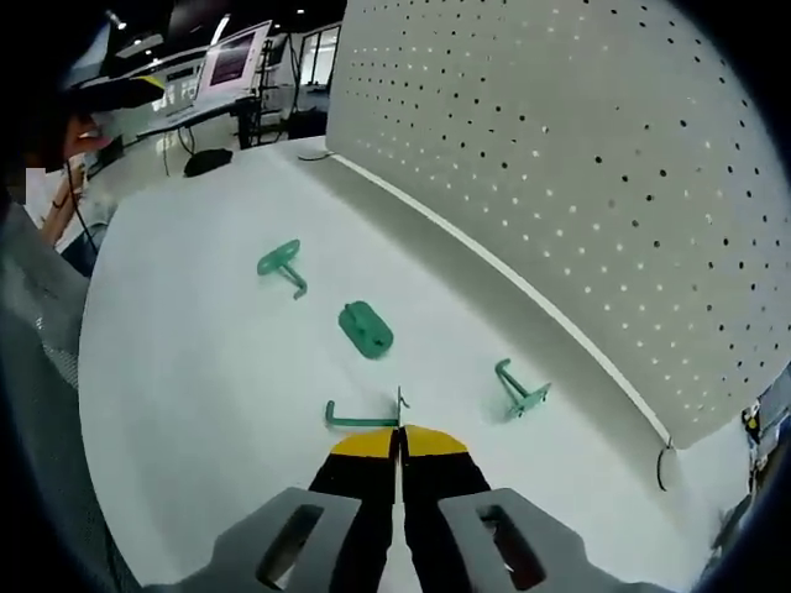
Measured across, the rounded green mounting plate comes to 2.4 centimeters.
Out of the tall white pegboard and the white table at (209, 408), the one further from the camera is the tall white pegboard.
